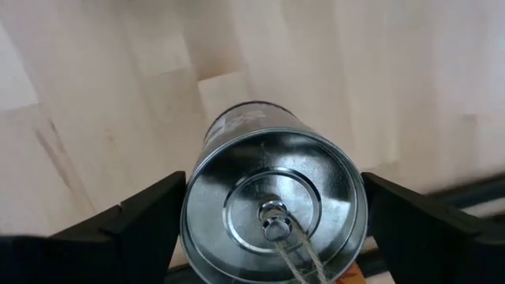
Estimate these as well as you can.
From the tips of the fingers, how far is it to the silvery tin @ (271, 213)?
=> 18mm
